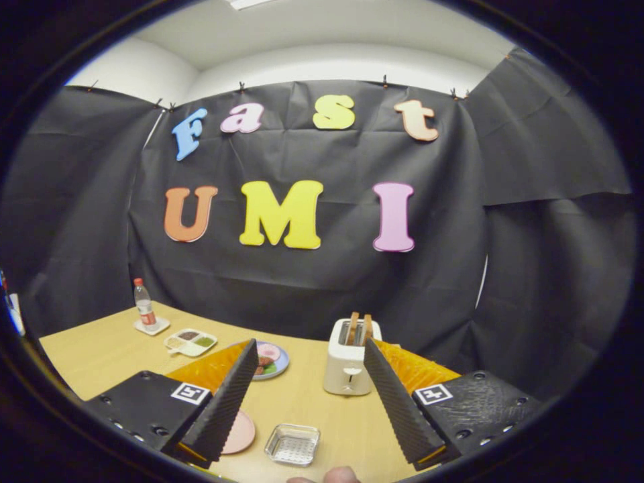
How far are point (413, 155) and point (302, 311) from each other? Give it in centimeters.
around 91.7 cm
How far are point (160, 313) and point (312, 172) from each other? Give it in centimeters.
around 95.8 cm
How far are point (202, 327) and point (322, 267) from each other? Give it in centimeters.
around 55.0 cm
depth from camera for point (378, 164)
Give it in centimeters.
around 86.0 cm
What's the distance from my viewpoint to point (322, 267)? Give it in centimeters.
around 85.4 cm
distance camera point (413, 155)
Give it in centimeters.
around 83.8 cm
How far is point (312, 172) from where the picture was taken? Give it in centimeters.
around 87.6 cm
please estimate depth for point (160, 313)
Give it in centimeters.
around 67.1 cm
